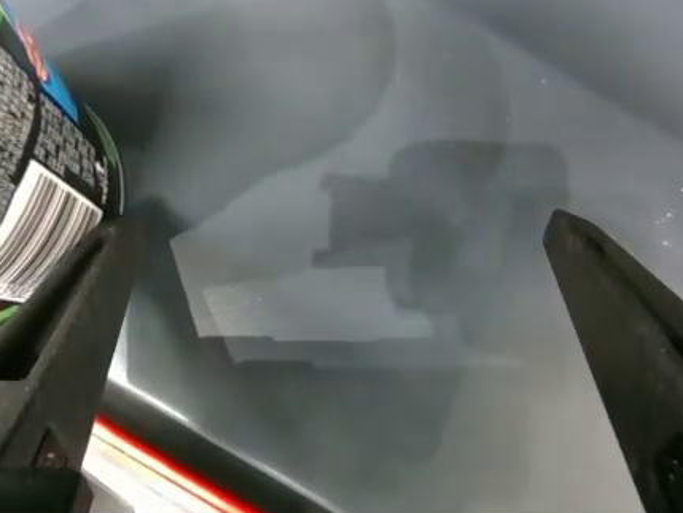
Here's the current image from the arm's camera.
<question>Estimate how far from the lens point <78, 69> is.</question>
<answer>Roughly 13.6 cm from the viewpoint.</answer>
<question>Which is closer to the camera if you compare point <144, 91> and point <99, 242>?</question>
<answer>Point <99, 242> is closer to the camera.</answer>
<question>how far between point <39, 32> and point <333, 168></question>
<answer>My estimate is 8.9 cm.</answer>
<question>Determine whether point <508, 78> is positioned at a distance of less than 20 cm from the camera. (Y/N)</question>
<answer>Y</answer>
